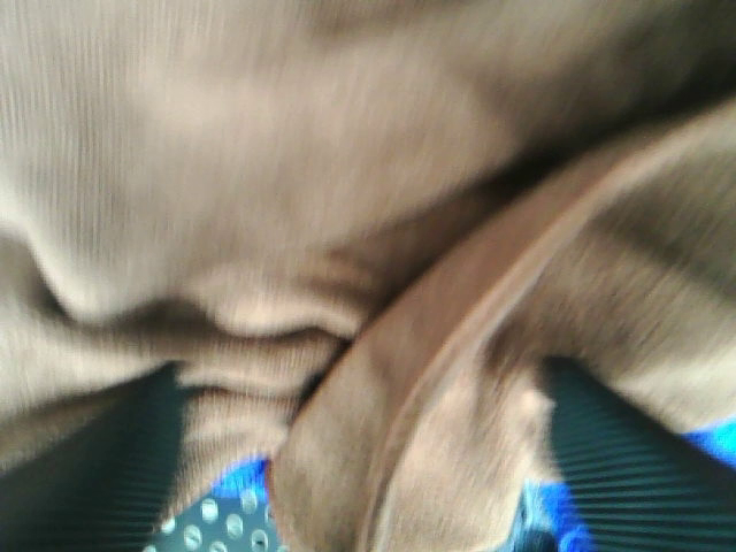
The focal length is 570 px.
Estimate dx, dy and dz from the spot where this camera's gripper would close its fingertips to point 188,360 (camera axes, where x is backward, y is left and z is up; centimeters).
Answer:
(-0.1, 3.8, 0.8)

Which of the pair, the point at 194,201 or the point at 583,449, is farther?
the point at 194,201

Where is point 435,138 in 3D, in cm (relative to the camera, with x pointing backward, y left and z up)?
(-10.8, -1.3, 2.1)

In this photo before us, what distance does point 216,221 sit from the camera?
0.11m

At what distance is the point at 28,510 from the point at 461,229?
0.09 meters

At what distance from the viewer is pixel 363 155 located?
10.8 centimetres

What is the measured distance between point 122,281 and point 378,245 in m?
0.05

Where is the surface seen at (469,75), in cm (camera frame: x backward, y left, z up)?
(-10.3, -1.9, 3.2)

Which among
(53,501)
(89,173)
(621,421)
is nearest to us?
(53,501)

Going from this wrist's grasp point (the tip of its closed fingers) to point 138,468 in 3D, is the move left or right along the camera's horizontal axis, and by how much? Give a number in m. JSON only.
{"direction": "left", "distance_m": 0.032}

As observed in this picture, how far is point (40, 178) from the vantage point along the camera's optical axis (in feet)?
0.35

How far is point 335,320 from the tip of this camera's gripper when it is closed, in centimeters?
1.8

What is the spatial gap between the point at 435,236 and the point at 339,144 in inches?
1.13

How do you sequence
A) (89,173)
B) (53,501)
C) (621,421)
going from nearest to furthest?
(53,501)
(621,421)
(89,173)

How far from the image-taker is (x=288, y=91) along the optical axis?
104 millimetres

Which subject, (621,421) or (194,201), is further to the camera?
(194,201)

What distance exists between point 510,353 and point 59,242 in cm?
9.4

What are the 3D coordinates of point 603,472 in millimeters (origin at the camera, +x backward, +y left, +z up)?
(-82, -34, -32)

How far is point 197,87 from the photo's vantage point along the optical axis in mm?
103

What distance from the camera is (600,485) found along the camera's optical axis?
82 mm

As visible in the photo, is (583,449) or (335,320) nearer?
(583,449)

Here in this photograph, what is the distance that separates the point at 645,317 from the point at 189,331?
94mm

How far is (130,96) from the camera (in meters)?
0.10

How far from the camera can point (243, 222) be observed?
0.376ft

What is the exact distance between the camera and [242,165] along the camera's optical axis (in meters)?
0.11
